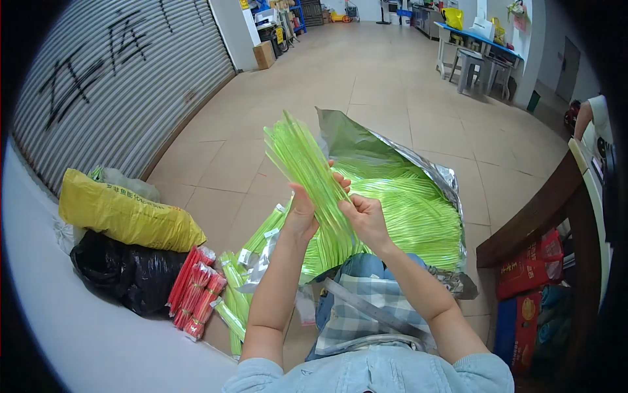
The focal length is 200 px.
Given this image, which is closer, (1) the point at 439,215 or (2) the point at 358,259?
(2) the point at 358,259

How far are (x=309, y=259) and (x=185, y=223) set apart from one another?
763 millimetres

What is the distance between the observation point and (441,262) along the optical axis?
693mm

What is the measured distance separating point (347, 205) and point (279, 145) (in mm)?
140

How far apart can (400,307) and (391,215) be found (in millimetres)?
477

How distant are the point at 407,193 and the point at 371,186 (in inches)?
6.93

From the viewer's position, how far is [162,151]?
185.6cm

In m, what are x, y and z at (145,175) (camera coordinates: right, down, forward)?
(-1.820, -0.225, 1.651)

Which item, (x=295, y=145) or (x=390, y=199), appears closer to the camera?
(x=295, y=145)

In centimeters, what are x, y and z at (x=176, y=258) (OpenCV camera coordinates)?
(-78.5, 35.9, 94.6)

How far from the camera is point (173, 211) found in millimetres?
936

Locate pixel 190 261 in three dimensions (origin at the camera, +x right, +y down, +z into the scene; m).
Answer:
(-0.649, 0.348, 0.906)

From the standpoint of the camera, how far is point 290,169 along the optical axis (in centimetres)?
30.5

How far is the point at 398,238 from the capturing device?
0.777 metres

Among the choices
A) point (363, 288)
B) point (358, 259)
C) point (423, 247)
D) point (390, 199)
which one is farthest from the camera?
point (390, 199)

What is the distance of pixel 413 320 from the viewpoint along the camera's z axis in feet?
1.194

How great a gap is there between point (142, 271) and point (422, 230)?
129.8cm

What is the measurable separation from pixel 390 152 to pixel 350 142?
0.783 feet

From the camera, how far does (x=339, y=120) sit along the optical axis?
1045 millimetres

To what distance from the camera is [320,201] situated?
1.053ft

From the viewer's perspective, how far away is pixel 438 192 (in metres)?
0.802

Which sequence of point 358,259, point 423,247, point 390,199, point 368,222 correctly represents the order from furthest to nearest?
point 390,199 → point 423,247 → point 358,259 → point 368,222

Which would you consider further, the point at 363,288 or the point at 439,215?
the point at 439,215
